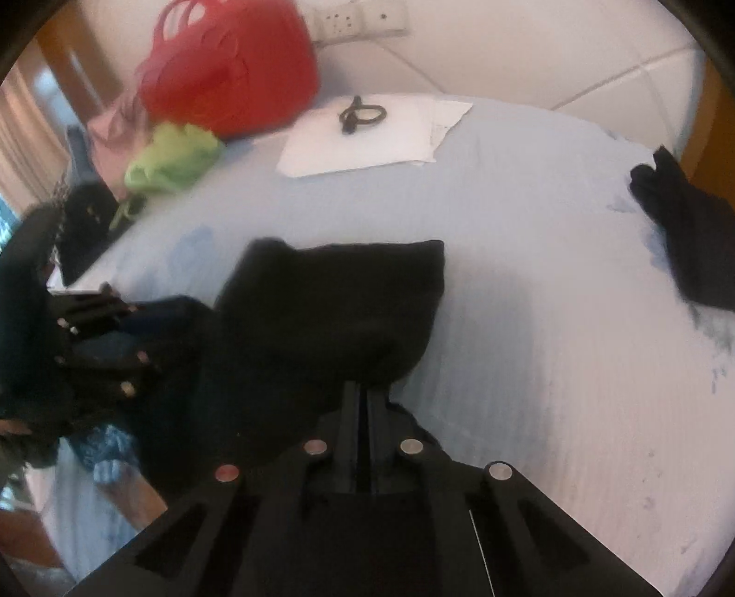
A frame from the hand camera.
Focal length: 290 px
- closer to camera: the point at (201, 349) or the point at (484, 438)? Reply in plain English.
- Out of the point at (201, 349) and the point at (484, 438), closest to the camera is the point at (484, 438).
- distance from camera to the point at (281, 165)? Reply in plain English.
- Relative to the camera, the point at (281, 165) sits at a depth of 0.290 metres.
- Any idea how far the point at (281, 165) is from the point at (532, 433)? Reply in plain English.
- The straight-line distance between the point at (281, 165) and the point at (532, 433) is 0.333 metres.
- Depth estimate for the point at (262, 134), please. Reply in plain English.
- Looking through the camera, the point at (262, 134) is about 0.352 metres away.
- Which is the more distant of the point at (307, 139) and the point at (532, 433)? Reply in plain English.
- In terms of distance to the camera, between the point at (307, 139) and the point at (532, 433) the larger belongs to the point at (307, 139).
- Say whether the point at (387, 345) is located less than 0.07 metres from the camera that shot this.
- No.
